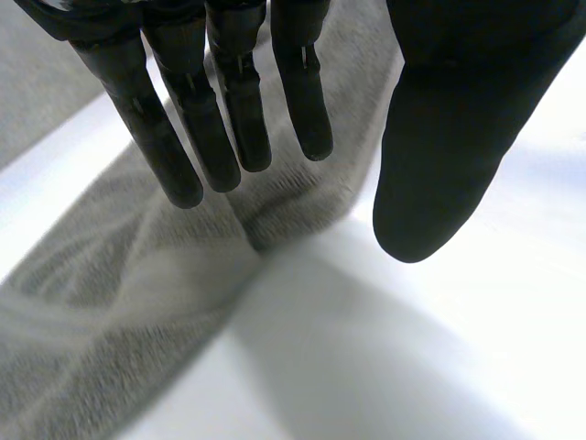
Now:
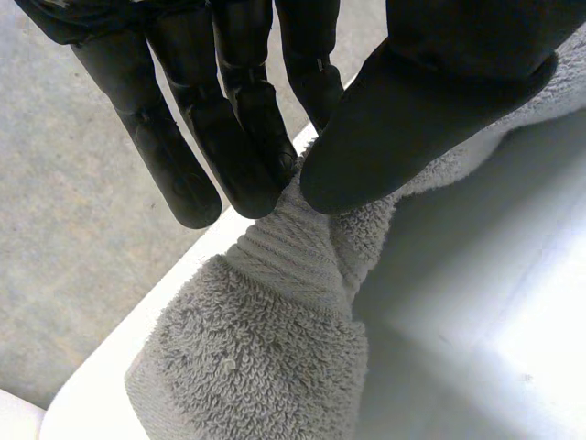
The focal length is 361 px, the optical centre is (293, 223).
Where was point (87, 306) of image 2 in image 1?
out of view
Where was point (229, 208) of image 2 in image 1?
[62, 125]
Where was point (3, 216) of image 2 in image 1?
out of view
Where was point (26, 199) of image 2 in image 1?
out of view
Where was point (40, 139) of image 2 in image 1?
out of view
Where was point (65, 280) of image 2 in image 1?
out of view
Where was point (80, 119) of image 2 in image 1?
out of view
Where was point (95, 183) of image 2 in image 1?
out of view
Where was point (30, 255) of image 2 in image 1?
out of view
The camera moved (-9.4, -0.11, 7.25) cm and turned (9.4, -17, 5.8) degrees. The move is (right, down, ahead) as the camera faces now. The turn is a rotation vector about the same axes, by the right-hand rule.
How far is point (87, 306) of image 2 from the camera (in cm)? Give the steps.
Match in image 1: out of view, so can't triangulate
Estimated depth: about 60.0 cm
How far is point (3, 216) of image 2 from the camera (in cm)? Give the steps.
Match in image 1: out of view, so can't triangulate
Estimated depth: about 53.1 cm
